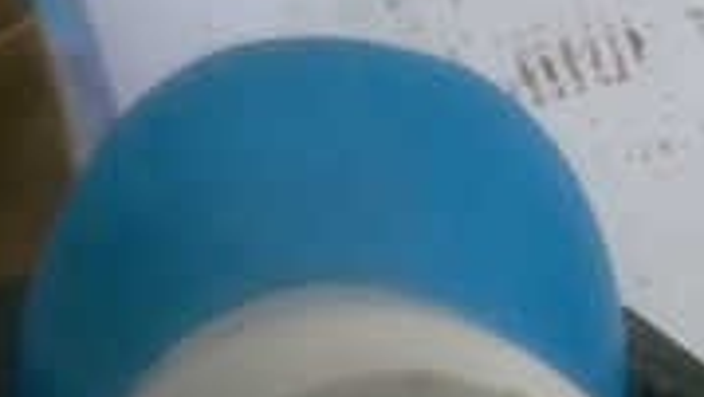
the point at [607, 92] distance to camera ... 470 millimeters
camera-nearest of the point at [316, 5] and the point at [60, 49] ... The point at [60, 49]
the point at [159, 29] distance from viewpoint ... 440 millimeters
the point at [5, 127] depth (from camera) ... 415 millimeters
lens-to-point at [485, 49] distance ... 462 millimeters
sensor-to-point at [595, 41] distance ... 469 millimeters
